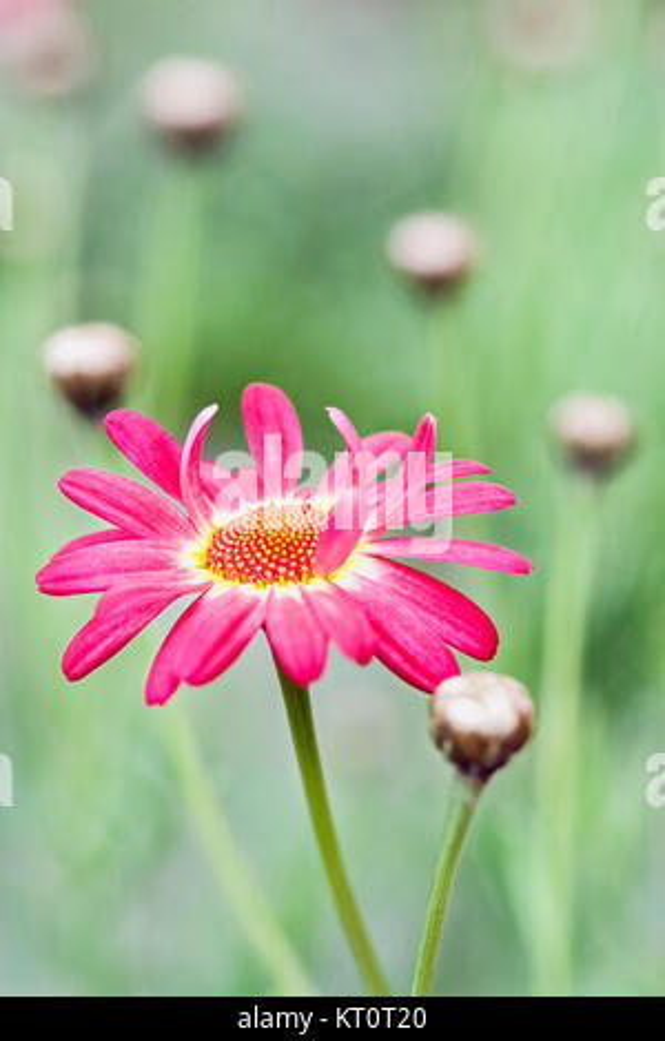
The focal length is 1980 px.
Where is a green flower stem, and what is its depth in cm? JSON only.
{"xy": [561, 734], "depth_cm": 25.8}
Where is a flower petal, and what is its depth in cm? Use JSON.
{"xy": [455, 552], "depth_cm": 19.3}
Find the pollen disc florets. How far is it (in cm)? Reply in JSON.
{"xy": [267, 543], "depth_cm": 20.8}
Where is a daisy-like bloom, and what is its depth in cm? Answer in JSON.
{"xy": [278, 552], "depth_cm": 20.5}
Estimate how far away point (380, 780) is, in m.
0.317
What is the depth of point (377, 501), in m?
0.207
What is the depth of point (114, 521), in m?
0.201
